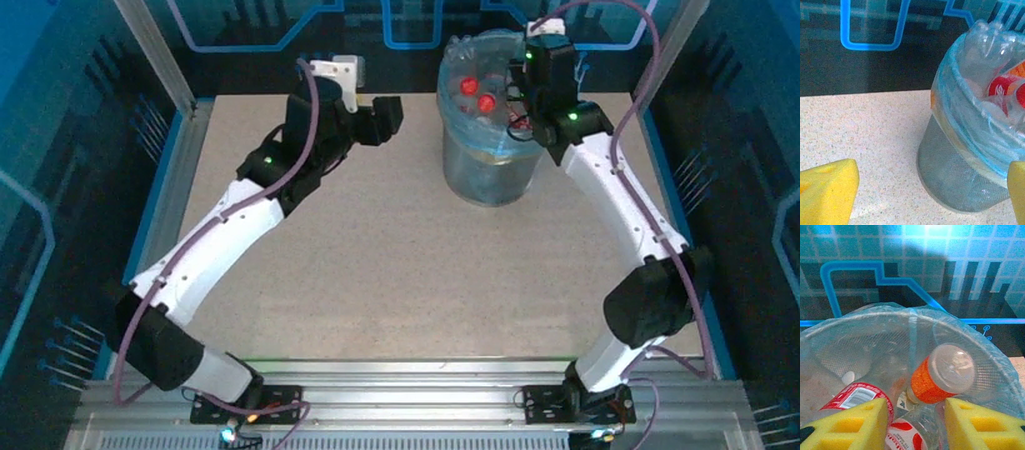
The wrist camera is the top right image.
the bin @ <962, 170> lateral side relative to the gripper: right
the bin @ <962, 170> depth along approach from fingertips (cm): 16.7
